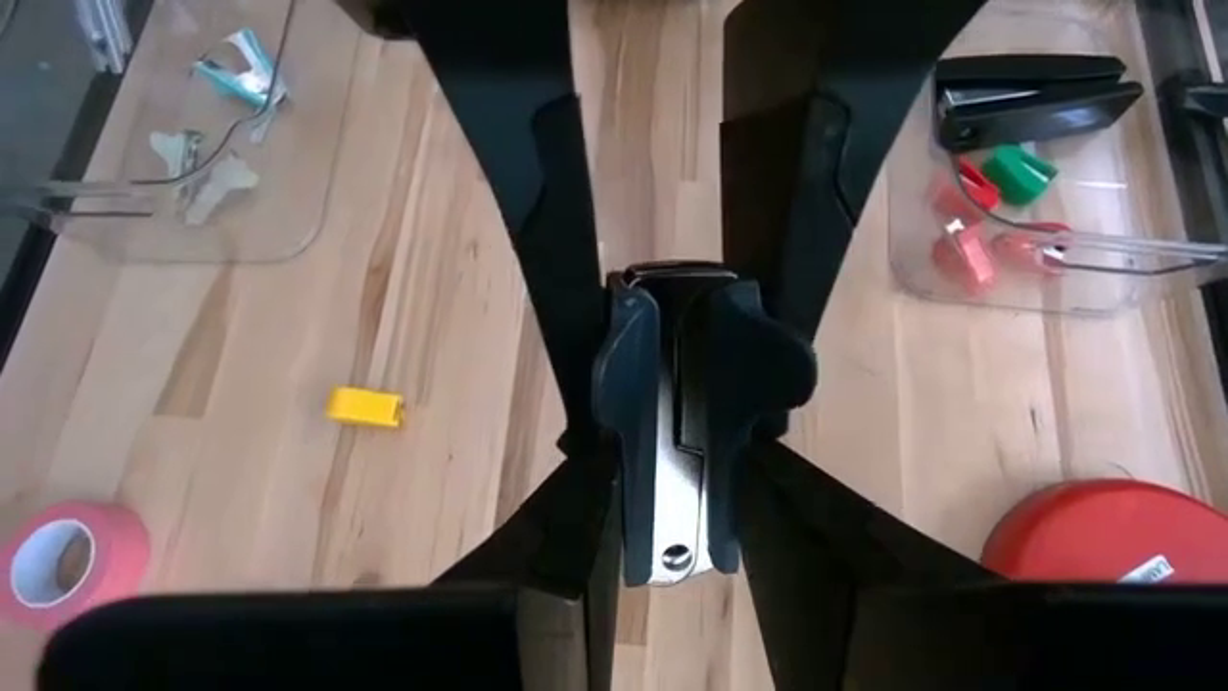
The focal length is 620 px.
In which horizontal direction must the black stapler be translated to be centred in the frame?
Left
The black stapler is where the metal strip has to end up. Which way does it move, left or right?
Right
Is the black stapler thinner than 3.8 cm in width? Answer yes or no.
No
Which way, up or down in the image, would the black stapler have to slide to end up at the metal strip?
Down
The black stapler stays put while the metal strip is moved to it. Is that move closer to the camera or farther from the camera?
Farther
